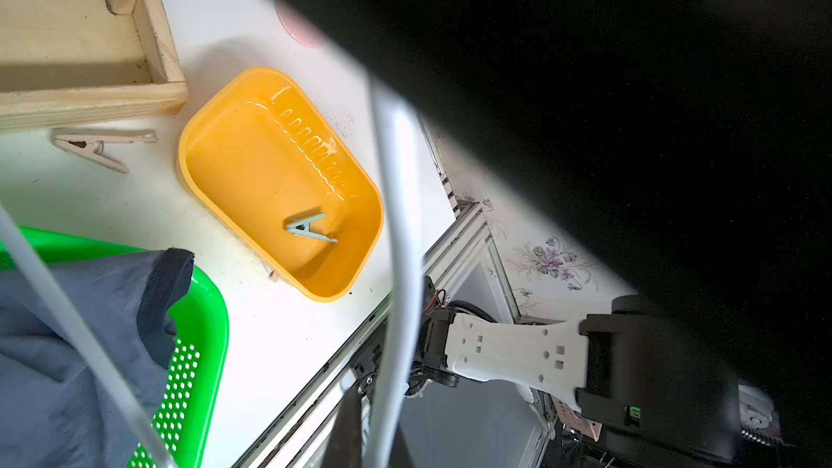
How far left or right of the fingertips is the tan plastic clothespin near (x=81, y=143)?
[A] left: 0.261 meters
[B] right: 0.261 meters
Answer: [A] left: 0.261 meters
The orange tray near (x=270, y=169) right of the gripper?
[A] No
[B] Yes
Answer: [A] No
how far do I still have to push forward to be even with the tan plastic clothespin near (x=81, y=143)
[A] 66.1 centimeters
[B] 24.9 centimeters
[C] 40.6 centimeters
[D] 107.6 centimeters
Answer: [B] 24.9 centimeters
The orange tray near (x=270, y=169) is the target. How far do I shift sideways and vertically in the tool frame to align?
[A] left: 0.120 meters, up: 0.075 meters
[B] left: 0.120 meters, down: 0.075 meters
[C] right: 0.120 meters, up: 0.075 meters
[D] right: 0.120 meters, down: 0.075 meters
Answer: [B] left: 0.120 meters, down: 0.075 meters
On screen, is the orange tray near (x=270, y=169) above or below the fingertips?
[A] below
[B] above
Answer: [B] above
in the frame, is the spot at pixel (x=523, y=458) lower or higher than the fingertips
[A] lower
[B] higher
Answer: [A] lower
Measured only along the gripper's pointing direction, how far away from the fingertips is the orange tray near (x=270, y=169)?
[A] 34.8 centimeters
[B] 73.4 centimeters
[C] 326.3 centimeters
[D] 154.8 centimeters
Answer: [A] 34.8 centimeters
